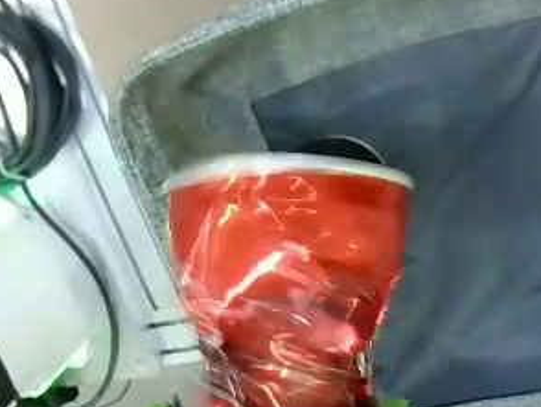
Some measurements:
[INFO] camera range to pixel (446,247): 33.2cm.
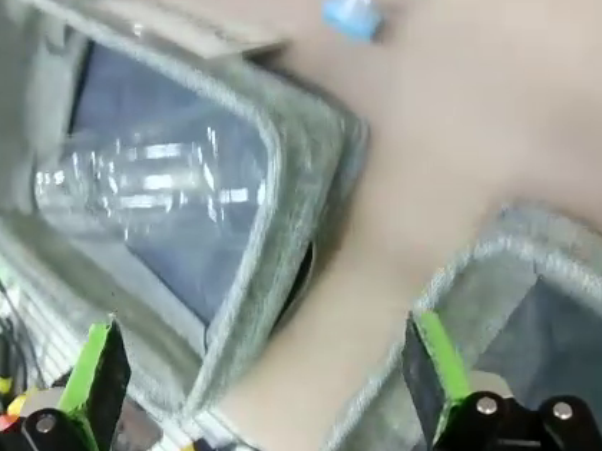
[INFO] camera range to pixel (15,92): 38.9cm.
